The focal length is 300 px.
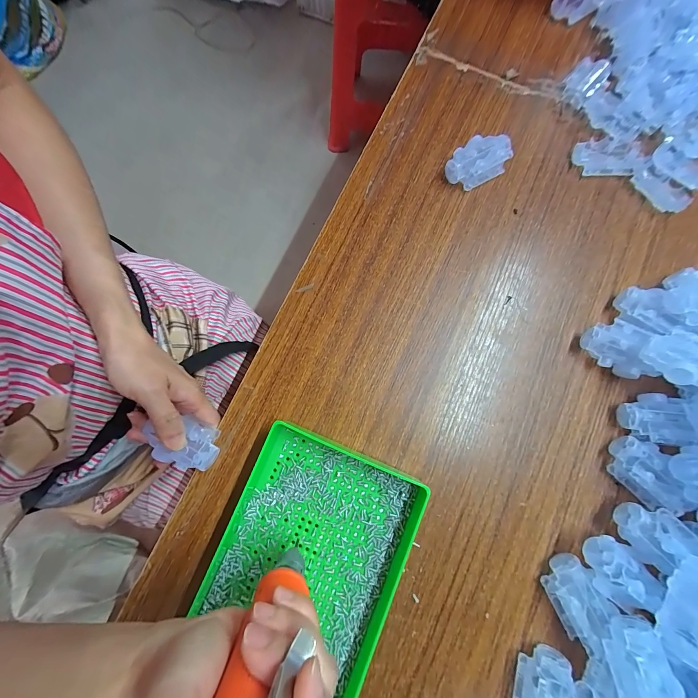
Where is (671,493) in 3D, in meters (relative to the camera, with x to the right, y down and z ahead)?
(0.276, 0.123, 0.258)

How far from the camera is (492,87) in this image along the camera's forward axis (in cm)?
38.3

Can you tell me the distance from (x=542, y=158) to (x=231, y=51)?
1.316 meters

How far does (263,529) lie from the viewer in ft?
0.893

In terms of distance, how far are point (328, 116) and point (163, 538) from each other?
1.243m

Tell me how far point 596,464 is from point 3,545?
29.06 inches

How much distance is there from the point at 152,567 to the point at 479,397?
1.142 ft

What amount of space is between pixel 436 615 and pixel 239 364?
349 mm

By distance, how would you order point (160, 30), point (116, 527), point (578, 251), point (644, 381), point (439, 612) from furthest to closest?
point (160, 30) → point (116, 527) → point (578, 251) → point (644, 381) → point (439, 612)

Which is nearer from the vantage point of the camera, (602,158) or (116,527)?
(602,158)

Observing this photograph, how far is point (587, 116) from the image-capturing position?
0.369 meters

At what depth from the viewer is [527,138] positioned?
0.372 meters

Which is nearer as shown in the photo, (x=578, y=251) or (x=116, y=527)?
(x=578, y=251)

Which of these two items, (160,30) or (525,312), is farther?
(160,30)

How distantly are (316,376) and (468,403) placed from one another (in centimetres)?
15.6

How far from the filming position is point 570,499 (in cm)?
28.2

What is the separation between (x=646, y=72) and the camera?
14.00 inches

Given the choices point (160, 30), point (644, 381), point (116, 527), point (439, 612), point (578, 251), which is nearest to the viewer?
point (439, 612)

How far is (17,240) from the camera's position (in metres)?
0.176

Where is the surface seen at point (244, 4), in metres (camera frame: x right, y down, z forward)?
(-0.357, -1.175, 1.029)

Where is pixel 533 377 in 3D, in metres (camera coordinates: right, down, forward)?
(0.187, 0.029, 0.307)

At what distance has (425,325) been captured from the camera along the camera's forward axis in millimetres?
318

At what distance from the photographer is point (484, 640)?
0.868ft
